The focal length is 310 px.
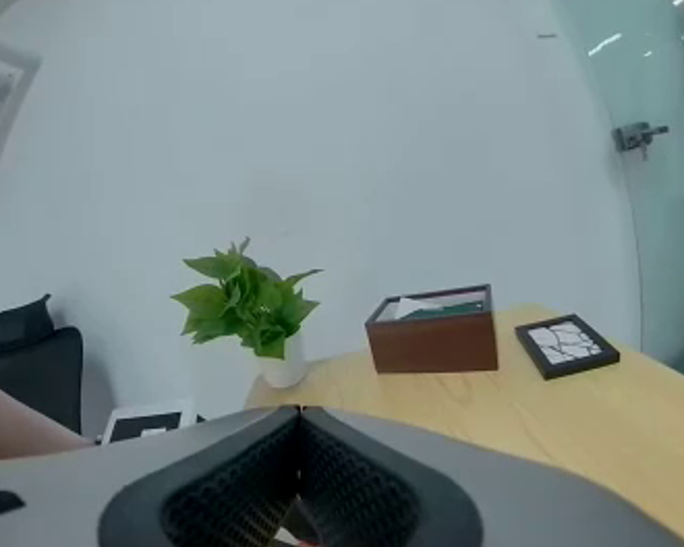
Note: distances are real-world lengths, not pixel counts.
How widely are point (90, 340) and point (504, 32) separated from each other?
1805mm

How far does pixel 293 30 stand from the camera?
2.600 feet

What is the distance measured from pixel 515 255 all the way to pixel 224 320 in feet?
2.812

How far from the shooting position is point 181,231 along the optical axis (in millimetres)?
887

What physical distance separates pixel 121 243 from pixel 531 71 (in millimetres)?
1457

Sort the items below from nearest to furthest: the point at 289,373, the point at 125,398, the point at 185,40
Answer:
the point at 289,373
the point at 185,40
the point at 125,398

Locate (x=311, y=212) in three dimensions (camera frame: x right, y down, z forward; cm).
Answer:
(-8.6, -17.7, 88.7)

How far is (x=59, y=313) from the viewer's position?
93.0 cm

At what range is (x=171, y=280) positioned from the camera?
0.912 m

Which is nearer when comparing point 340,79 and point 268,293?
point 268,293

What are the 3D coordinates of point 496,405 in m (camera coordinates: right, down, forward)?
(0.202, 0.170, 0.376)

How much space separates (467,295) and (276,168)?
62.2cm

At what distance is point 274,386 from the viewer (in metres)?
0.571

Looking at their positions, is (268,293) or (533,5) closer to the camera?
(268,293)

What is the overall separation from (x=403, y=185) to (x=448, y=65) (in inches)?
15.97

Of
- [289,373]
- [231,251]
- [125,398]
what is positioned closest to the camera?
[231,251]

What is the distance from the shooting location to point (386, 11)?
2.593 feet

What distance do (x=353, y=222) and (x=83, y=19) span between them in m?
1.314

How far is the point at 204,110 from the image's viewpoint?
0.828 m

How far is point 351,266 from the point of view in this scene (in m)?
0.916

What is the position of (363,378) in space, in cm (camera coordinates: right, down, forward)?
(4.0, 18.3, 53.5)

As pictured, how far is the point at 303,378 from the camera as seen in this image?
1.921ft
